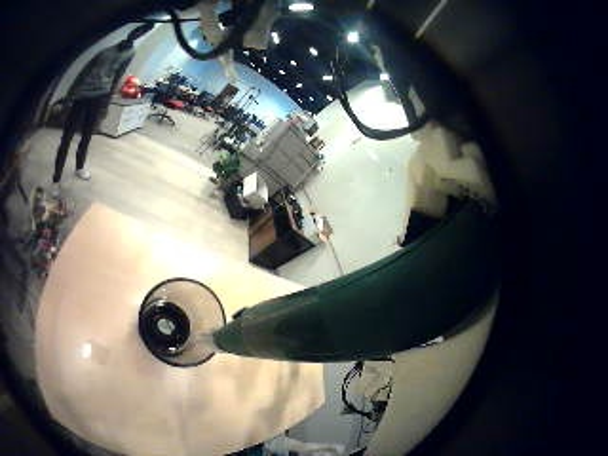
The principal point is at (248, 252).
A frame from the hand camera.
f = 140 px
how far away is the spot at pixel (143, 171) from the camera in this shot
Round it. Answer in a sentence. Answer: From the lens, the spot at pixel (143, 171) is about 1.3 m away.
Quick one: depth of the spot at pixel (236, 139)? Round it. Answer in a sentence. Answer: The camera sees the spot at pixel (236, 139) at a depth of 2.8 m.
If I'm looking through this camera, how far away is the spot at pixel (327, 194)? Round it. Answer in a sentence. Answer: The camera sees the spot at pixel (327, 194) at a depth of 1.6 m.
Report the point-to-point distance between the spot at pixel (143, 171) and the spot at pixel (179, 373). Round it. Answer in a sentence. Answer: The straight-line distance between the spot at pixel (143, 171) and the spot at pixel (179, 373) is 2.0 m.
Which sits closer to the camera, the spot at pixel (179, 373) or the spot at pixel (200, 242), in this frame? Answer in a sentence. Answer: Comparing how far the spot at pixel (179, 373) and the spot at pixel (200, 242) are from the camera, the nearer is the spot at pixel (179, 373).
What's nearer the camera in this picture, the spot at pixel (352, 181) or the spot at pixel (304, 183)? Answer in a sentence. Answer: Of the spot at pixel (352, 181) and the spot at pixel (304, 183), the shallower in depth is the spot at pixel (352, 181).
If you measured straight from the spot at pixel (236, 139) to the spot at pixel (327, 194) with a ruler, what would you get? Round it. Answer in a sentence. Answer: The distance from the spot at pixel (236, 139) to the spot at pixel (327, 194) is 2.7 m.
